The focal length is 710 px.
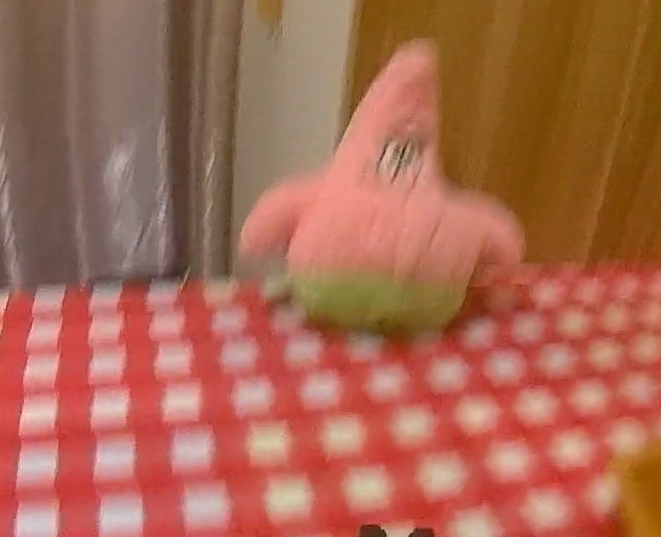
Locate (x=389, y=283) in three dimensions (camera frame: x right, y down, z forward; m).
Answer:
(0.046, 0.011, 0.564)

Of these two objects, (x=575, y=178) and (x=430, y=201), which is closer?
(x=430, y=201)

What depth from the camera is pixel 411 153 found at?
0.59 m

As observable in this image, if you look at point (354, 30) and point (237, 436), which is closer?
point (237, 436)

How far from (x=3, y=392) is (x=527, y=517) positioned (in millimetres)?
390

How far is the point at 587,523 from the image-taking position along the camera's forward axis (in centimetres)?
42.4

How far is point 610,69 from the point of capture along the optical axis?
26.40 inches

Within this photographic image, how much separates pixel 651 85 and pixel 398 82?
0.31 m

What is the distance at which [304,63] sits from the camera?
0.78 m

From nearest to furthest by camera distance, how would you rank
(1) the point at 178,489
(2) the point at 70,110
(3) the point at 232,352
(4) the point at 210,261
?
(1) the point at 178,489 < (3) the point at 232,352 < (2) the point at 70,110 < (4) the point at 210,261

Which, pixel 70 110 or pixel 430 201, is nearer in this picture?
pixel 430 201

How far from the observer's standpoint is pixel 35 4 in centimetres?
126.0

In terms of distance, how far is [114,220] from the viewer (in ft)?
4.90

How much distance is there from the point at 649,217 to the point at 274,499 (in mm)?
571

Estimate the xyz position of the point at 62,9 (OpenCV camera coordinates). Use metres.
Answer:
(-0.539, -0.528, 1.288)

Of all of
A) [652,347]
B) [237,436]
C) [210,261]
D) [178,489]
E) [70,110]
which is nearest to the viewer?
[178,489]

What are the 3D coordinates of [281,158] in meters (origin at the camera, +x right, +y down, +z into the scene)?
(-0.066, -0.146, 0.932)

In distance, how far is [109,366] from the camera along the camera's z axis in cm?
54.0

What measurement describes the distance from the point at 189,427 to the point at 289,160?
0.47 m

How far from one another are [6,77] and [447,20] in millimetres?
1037

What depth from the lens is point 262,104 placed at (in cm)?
108.3

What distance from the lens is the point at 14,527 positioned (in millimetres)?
378

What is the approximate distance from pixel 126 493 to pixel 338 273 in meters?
0.24
